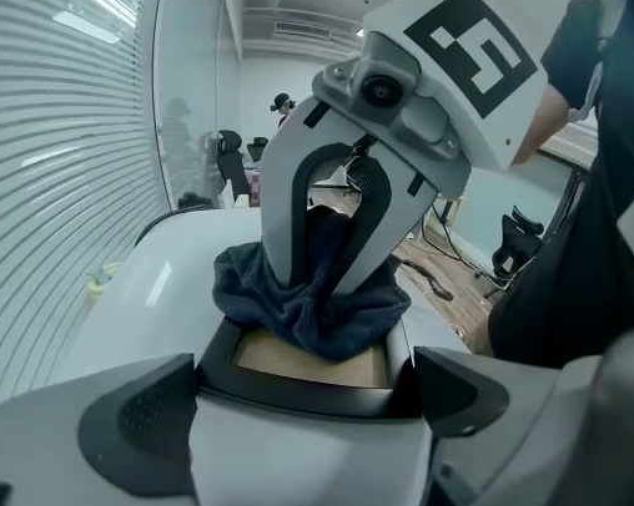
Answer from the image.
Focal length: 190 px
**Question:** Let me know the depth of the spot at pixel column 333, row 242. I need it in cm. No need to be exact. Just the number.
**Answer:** 11

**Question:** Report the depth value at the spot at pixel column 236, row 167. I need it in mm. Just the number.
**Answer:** 1455

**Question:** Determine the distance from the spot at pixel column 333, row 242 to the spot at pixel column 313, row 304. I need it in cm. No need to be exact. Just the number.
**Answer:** 4

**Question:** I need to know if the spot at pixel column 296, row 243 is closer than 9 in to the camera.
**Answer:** yes

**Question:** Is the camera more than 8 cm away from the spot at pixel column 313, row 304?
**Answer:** yes

